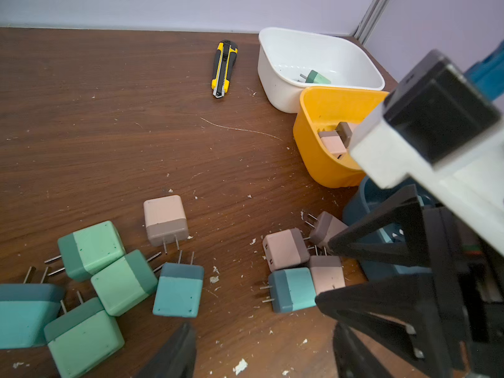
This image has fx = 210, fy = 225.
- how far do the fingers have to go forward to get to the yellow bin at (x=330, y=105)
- 35.8 centimeters
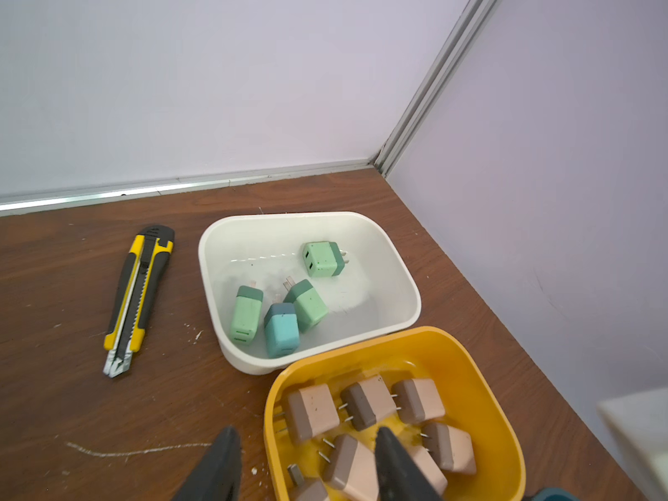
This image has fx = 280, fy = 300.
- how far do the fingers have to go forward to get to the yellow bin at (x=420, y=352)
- 20.5 centimeters
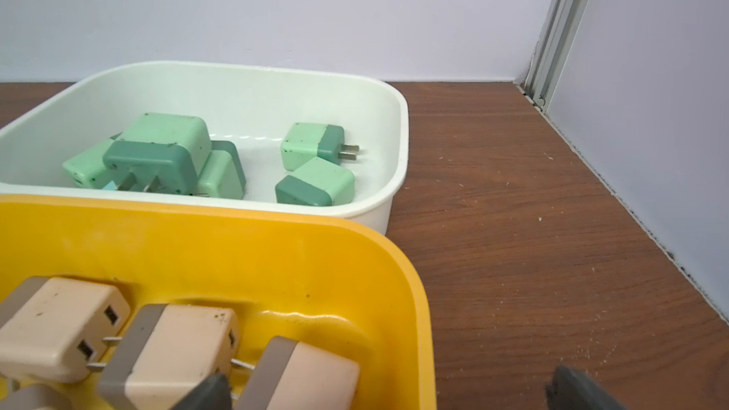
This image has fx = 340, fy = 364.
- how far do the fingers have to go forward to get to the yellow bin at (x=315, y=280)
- 8.3 centimeters
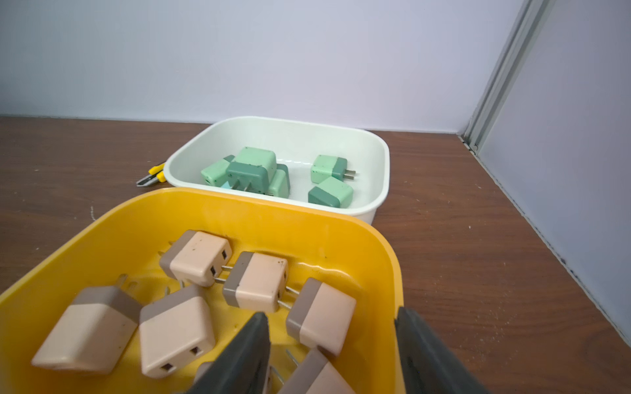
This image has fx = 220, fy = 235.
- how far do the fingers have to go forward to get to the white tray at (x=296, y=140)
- 27.5 centimeters
